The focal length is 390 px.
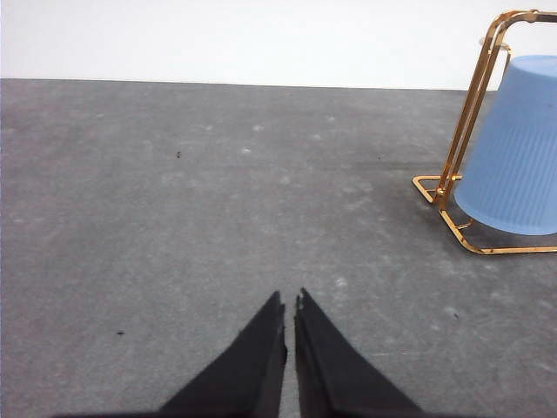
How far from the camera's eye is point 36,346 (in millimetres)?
234

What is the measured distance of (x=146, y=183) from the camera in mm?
398

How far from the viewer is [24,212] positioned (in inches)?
13.54

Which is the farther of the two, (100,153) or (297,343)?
(100,153)

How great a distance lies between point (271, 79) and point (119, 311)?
1.740 ft

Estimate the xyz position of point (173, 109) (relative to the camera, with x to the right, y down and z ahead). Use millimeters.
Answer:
(-168, -144, 575)

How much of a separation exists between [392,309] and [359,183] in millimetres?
177

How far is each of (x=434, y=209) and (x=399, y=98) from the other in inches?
13.88

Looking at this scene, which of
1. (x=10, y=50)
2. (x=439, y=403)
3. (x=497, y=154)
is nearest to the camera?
(x=439, y=403)

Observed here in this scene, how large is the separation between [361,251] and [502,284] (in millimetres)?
107

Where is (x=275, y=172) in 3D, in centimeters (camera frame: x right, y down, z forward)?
(-1.6, -3.9, 43.2)

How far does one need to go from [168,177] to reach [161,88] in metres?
0.31

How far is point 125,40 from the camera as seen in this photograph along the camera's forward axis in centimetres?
63.9

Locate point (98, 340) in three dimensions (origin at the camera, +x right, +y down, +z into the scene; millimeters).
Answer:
(-116, 80, 241)

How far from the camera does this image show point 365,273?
304 mm

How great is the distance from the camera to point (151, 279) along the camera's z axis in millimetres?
286

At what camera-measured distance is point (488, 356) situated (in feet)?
0.81

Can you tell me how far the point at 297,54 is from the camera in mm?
674

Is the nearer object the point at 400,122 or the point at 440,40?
the point at 400,122

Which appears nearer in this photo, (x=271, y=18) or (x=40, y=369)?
(x=40, y=369)

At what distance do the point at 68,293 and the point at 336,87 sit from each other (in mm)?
571

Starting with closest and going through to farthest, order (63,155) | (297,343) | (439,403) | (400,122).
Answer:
(297,343) < (439,403) < (63,155) < (400,122)

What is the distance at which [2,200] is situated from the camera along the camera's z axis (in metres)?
0.36
